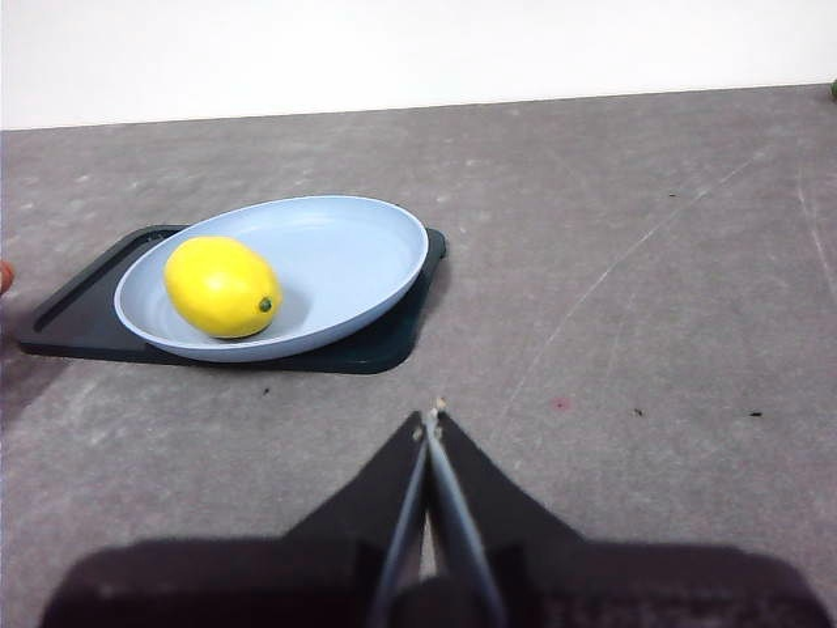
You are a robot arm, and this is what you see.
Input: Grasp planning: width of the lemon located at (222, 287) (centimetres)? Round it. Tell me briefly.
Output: For the lemon located at (222, 287), the width is 7 cm.
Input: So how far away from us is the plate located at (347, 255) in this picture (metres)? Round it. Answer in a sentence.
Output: Relative to the camera, the plate located at (347, 255) sits at a depth of 0.42 m.
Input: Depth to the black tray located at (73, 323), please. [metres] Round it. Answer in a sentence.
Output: From where the picture was taken, the black tray located at (73, 323) is about 0.40 m away.
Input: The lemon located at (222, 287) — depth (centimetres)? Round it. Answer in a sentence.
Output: In this image, the depth of the lemon located at (222, 287) is roughly 33 cm.
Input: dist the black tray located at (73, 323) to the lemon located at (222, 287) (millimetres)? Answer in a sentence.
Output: distance from the black tray located at (73, 323) to the lemon located at (222, 287) is roughly 145 mm
